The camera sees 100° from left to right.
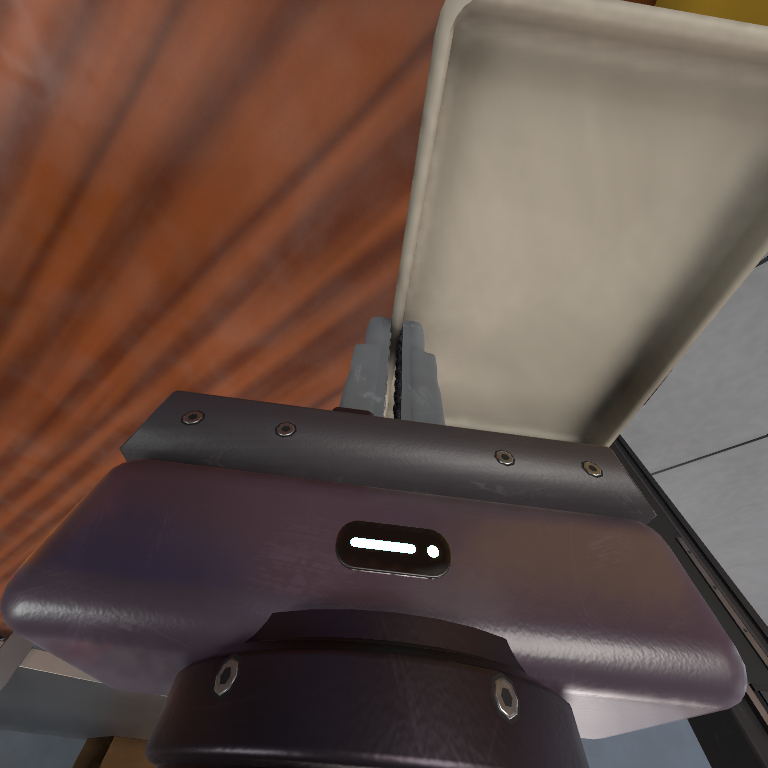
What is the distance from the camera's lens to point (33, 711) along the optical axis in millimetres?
1274

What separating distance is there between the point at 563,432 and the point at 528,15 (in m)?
0.19

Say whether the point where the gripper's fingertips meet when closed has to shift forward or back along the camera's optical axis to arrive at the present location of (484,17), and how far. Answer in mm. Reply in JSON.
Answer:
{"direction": "back", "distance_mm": 65}

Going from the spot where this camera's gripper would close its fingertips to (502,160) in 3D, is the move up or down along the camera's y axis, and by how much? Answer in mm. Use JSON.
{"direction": "up", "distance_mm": 61}

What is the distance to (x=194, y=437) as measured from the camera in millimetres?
67

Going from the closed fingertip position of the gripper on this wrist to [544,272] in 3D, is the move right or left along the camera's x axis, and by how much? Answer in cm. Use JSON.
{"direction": "right", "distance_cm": 6.8}

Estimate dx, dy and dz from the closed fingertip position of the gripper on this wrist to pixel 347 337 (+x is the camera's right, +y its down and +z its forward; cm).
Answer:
(-3.5, -1.4, 9.9)

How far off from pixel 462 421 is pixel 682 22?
0.17m

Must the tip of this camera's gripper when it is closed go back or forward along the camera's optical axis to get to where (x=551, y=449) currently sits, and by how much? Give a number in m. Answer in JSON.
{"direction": "back", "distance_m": 0.085}

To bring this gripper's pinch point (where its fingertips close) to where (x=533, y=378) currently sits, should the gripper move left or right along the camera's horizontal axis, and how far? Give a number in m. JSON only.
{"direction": "right", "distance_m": 0.080}

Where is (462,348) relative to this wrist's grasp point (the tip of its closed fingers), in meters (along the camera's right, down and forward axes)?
(0.037, 0.005, 0.009)

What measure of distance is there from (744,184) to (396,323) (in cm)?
14.4

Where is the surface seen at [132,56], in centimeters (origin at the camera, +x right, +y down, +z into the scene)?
(-13.1, -17.1, 16.6)

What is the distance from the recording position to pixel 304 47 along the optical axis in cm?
16.1

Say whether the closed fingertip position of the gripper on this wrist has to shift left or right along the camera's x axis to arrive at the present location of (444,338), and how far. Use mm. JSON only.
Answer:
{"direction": "right", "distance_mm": 27}

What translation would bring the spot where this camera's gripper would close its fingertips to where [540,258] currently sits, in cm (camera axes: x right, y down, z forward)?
(6.5, -3.2, -2.0)

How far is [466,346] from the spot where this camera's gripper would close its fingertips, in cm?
4.0

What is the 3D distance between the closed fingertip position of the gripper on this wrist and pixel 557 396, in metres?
0.10

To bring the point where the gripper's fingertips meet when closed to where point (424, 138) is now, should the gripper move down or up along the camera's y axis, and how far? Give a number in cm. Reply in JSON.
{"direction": "up", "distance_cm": 5.8}

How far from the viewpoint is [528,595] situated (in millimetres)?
50
